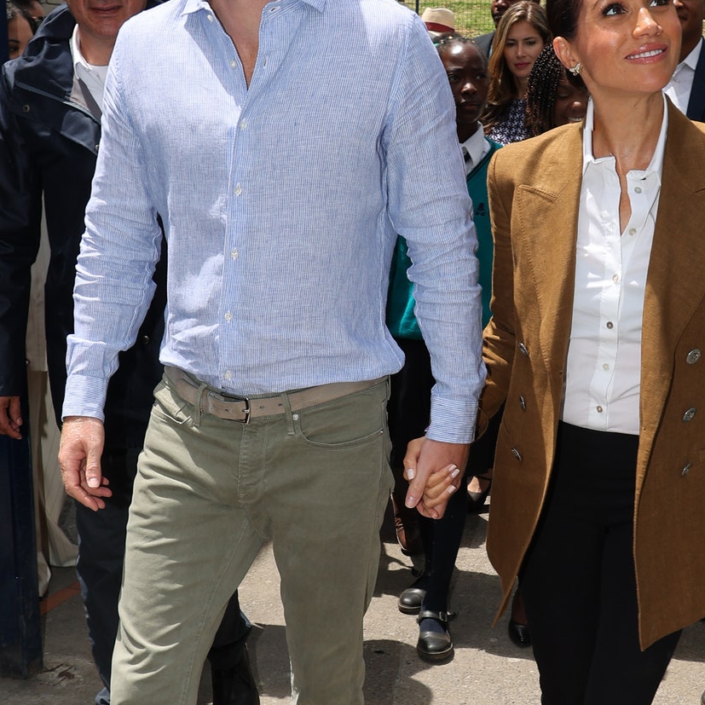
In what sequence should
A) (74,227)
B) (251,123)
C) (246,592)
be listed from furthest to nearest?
(246,592), (74,227), (251,123)

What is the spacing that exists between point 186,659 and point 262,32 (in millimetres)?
1244

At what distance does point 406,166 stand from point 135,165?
0.61m

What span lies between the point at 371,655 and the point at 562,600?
6.48 ft

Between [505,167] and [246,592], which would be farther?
[246,592]

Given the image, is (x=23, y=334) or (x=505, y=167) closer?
(x=505, y=167)

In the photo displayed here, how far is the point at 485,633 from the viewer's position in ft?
15.4

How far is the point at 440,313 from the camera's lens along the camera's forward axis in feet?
8.54

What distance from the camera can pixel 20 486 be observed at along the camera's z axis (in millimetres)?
4143

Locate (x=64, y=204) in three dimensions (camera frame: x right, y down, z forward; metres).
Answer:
(-0.79, -0.41, 3.54)

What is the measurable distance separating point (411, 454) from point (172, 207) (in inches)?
27.4

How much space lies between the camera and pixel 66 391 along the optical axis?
2.74 meters

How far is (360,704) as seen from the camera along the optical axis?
9.36 ft

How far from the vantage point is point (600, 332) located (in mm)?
2550

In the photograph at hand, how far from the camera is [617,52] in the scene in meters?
2.52

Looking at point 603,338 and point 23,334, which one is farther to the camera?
point 23,334

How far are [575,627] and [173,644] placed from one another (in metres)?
0.84

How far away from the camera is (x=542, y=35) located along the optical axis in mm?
5813

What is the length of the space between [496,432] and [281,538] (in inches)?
33.0

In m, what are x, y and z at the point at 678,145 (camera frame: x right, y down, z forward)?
(0.65, -0.41, 2.55)

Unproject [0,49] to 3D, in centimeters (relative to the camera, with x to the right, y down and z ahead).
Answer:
(-105, -90, 387)

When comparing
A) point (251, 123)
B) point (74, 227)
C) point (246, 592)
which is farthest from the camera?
point (246, 592)

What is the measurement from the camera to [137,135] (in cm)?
270
